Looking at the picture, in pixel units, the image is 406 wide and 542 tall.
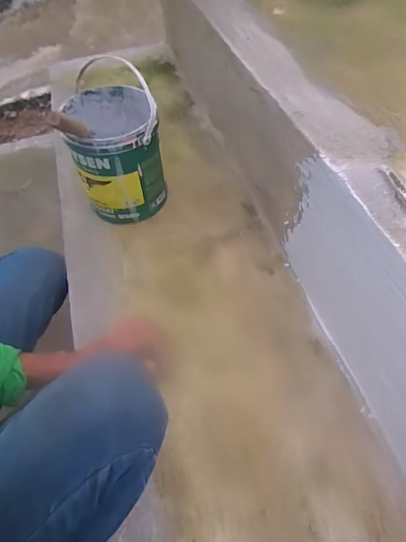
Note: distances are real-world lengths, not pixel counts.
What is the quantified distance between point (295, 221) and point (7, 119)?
80.34 inches

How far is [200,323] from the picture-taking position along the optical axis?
0.618 metres

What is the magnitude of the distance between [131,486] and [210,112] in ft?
2.837

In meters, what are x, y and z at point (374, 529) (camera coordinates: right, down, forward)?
(0.204, 0.306, 0.452)

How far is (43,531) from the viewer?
0.357 metres

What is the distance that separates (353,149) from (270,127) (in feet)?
0.599

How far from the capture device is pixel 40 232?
109.3 centimetres

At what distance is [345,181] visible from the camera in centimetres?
43.2

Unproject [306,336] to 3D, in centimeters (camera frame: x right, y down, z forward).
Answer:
(16.7, 10.5, 60.3)

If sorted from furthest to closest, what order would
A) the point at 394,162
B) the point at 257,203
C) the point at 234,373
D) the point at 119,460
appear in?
the point at 257,203, the point at 234,373, the point at 394,162, the point at 119,460

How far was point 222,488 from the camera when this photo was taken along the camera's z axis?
0.497m

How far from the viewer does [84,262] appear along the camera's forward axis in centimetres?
69.1

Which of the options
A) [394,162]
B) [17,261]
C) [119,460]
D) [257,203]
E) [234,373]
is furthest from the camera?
[257,203]

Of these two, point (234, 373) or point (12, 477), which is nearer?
point (12, 477)

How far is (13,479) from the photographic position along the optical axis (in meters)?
0.381

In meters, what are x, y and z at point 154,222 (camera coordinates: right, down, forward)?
(-0.099, -0.100, 0.767)

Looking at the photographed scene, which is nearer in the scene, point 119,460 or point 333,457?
point 119,460

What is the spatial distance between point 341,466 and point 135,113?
68.8cm

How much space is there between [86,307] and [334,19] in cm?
71.6

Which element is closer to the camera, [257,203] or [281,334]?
[281,334]

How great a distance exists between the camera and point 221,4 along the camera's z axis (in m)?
0.775

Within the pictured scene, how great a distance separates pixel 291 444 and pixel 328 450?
0.048m

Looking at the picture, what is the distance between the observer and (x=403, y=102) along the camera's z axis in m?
0.523
